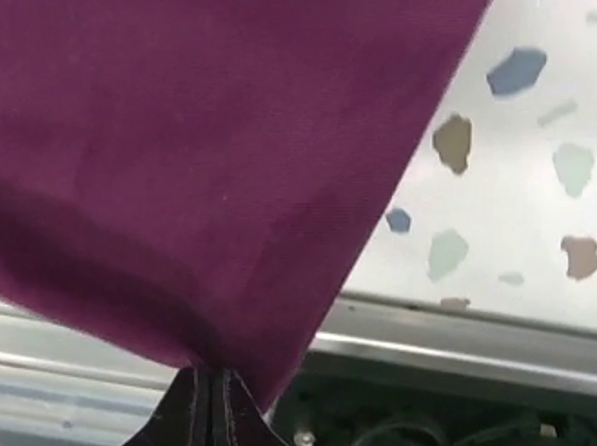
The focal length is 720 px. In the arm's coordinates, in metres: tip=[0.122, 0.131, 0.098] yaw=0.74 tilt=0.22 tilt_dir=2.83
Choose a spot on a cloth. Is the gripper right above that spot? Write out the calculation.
Cloth: at (127, 84)
Spot straight below the gripper: (238, 208)
Offset right in the image ≈ -0.032 m
Offset up in the image ≈ 0.028 m
Image right, in the arm's axes = (cos(yaw), sin(yaw)) = (cos(0.74), sin(0.74)) = (0.738, 0.674)
Image up, in the arm's axes = (-sin(yaw), cos(yaw)) = (-0.674, 0.738)
Move = offset right * image right + offset up * image up = -0.032 * (0.738, 0.674) + 0.028 * (-0.674, 0.738) = (-0.042, -0.001) m
Goal = tip + move = (0.122, 0.131) + (-0.042, -0.001) = (0.080, 0.130) m
Distance to move = sqrt((-0.042)^2 + (-0.001)^2) = 0.042 m
Lined up (within 0.02 m)? 0.042 >= 0.02, so no
